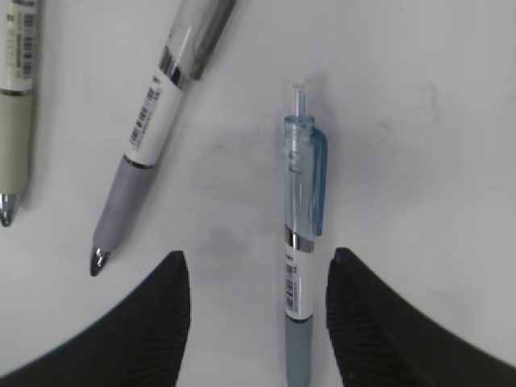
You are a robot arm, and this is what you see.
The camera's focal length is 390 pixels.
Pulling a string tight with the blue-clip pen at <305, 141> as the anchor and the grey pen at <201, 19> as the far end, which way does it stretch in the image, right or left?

Left

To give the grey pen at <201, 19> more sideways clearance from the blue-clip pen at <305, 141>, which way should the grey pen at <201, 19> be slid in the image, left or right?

Left

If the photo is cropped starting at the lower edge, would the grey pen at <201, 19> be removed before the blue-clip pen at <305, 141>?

No

